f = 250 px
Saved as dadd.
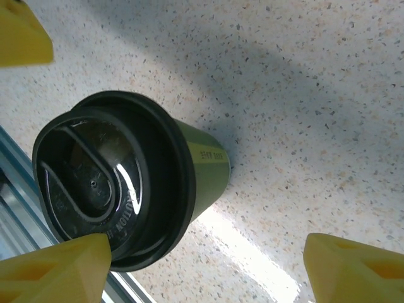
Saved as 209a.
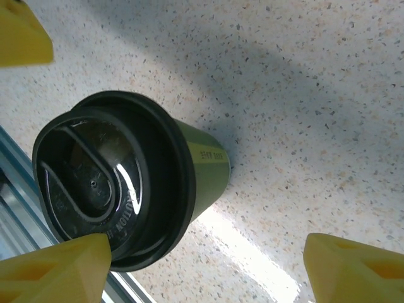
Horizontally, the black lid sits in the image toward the left.
